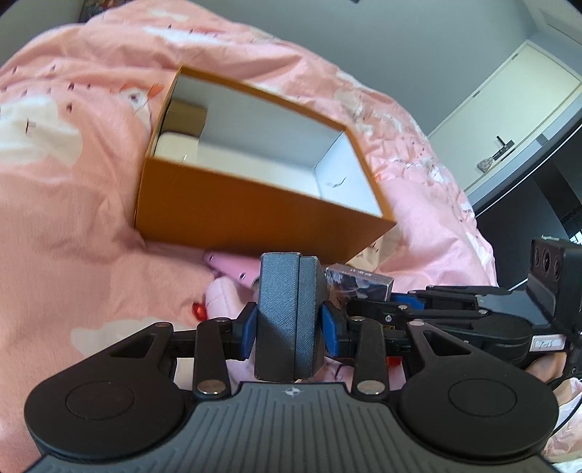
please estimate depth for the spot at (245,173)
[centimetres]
Approx. 41.3 centimetres
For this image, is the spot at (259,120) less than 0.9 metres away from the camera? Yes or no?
Yes
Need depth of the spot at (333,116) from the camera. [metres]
Approx. 0.570 metres
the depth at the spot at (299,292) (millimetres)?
Approx. 132 millimetres
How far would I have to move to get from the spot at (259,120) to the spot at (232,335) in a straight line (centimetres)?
Approx. 38.0 centimetres
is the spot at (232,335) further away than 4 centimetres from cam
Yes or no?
Yes
